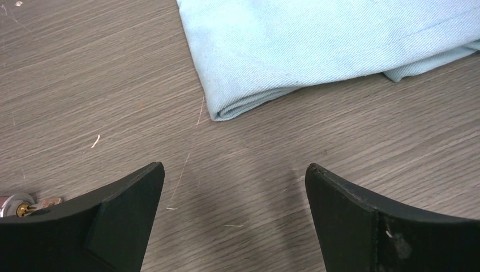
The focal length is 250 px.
Query: lateral offset of the cylinder from the gripper fingers (millimeters)?
Result: left by 158 mm
